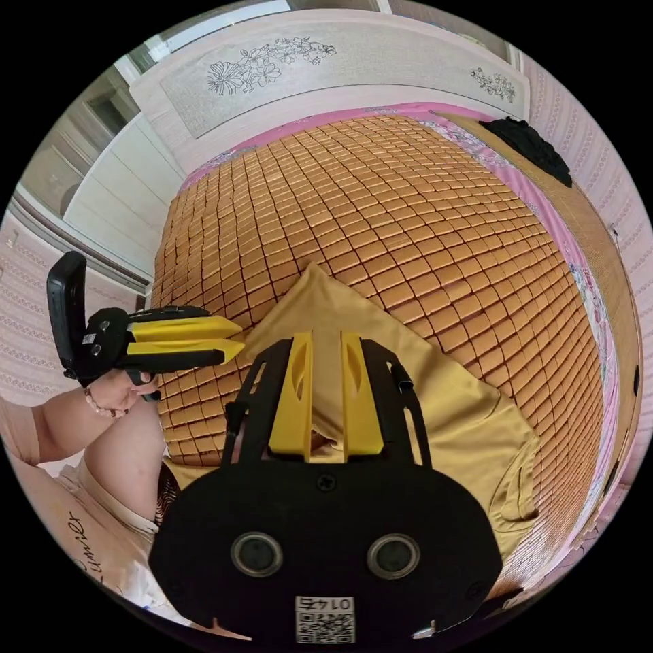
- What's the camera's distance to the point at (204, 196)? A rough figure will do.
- 36cm or so.
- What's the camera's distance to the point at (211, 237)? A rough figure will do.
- 31cm or so.
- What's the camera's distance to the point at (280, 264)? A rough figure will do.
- 26cm or so.
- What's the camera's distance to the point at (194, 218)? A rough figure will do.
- 34cm or so.
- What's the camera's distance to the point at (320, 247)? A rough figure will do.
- 26cm or so.
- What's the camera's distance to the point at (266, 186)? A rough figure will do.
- 32cm or so.
